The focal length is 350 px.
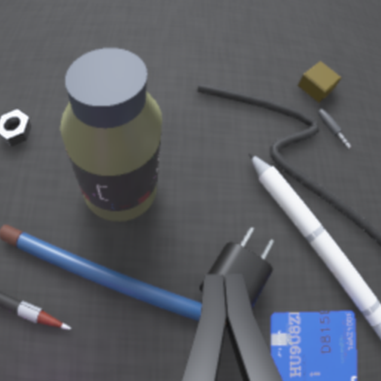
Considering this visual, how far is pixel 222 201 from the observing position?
20.3 centimetres

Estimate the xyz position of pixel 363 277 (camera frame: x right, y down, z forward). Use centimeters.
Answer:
(10.8, 5.3, 19.2)

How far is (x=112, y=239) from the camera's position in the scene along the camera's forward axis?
0.185 meters

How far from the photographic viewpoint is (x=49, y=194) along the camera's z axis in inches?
7.56

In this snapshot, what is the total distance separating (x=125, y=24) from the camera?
264 millimetres

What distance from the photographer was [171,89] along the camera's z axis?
23.6 centimetres

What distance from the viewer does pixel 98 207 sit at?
176 mm

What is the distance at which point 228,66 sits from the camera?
25.4cm

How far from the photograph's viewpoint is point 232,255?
6.50 inches

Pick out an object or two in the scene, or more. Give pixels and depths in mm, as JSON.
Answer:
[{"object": "card", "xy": [319, 374], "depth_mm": 163}, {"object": "pen", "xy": [102, 274], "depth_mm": 167}, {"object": "bottle", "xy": [112, 133], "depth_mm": 126}, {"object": "plug", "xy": [246, 265], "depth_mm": 163}, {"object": "marker", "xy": [326, 250], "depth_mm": 185}]
